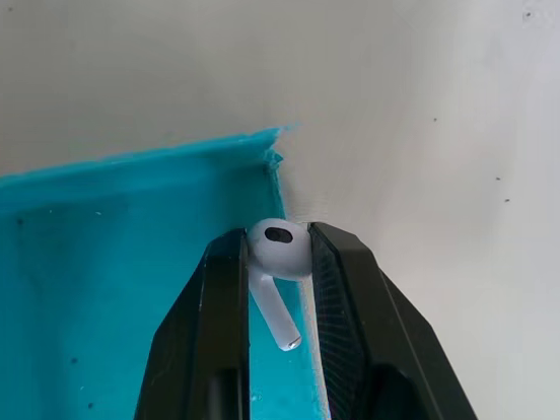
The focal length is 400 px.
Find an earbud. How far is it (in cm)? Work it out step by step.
Location: (275, 254)
Edges: (278, 218), (283, 350)
Span in the image = sqrt((283 - 278)^2 + (350 - 218)^2) = 132 px
Actual span: about 3.3 cm
Depth = focal length * actual span / span in the image = 400 * 3.3 / 132 = 10.0 cm
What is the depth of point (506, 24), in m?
0.120
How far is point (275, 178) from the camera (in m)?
0.119
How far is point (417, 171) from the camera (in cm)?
11.9
